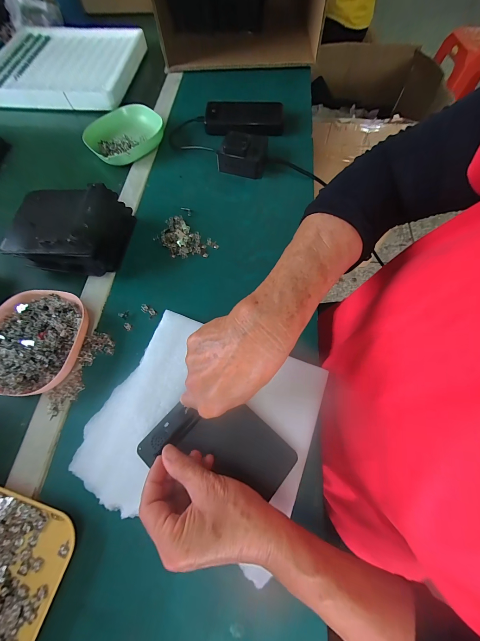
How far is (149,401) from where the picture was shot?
0.999 ft

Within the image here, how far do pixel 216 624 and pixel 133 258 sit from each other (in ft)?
1.42

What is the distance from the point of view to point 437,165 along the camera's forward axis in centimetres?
21.6

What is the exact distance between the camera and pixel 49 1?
656 mm

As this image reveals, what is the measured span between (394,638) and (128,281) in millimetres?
438

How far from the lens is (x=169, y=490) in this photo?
0.783 feet

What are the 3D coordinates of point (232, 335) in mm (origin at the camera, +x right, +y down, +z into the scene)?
(-6, 12, 208)

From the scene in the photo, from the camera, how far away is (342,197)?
25.7cm

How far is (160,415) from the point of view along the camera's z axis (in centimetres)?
29.9

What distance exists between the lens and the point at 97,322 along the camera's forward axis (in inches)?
13.78

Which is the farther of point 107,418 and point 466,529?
point 107,418

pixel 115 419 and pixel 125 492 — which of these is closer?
pixel 125 492

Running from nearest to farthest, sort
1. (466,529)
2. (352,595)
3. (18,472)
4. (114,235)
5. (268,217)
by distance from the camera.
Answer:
1. (466,529)
2. (352,595)
3. (18,472)
4. (114,235)
5. (268,217)

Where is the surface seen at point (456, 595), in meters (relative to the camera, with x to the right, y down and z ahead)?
(0.148, 0.187, 0.177)

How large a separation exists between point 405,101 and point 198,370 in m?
1.48

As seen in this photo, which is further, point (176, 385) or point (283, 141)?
point (283, 141)

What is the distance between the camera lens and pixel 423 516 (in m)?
0.18

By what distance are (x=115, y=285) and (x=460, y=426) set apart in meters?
0.41

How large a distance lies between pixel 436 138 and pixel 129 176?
448 mm

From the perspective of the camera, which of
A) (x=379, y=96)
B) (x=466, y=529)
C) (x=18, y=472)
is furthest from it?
(x=379, y=96)

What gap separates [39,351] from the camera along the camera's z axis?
312 millimetres

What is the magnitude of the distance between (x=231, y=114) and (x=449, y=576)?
2.221 ft

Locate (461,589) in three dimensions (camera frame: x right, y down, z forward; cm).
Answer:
(14.8, 18.0, 17.4)
